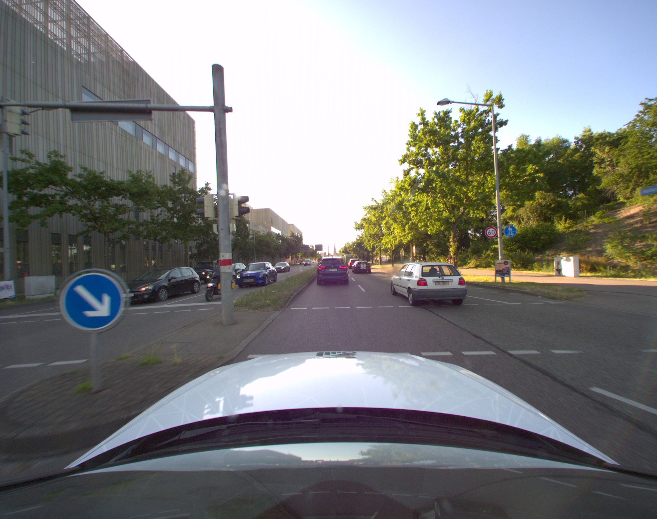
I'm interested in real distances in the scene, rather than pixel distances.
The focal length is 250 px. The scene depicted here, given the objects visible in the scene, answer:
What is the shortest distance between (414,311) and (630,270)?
50.1ft

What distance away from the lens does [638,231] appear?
52.7 feet

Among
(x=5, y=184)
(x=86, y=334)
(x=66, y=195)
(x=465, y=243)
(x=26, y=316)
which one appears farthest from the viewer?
(x=465, y=243)

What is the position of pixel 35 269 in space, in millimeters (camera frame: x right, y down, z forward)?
(-23781, 899, 19618)

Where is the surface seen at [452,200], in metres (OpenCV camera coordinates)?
(7.44, -3.55, 15.37)

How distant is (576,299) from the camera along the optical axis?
822cm

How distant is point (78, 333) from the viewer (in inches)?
229

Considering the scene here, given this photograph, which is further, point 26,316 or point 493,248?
point 493,248

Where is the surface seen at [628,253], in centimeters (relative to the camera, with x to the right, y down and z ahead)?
(1669, -26, 1387)

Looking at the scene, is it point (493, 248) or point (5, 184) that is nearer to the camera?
point (5, 184)

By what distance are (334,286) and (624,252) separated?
16857 millimetres

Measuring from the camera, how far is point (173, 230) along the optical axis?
26893 mm

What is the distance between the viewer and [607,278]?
1202 cm

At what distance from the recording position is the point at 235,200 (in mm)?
5911

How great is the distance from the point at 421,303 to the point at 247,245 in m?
37.0

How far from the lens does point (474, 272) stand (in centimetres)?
1989

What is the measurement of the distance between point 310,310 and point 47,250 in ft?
87.0

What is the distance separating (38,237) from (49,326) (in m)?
20.8

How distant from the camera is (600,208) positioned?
20838 mm

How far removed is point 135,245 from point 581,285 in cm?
3948

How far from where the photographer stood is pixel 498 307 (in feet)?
24.1

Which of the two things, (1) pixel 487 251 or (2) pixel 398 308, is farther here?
(1) pixel 487 251

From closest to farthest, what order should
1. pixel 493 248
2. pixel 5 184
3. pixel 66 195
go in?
pixel 5 184 < pixel 66 195 < pixel 493 248
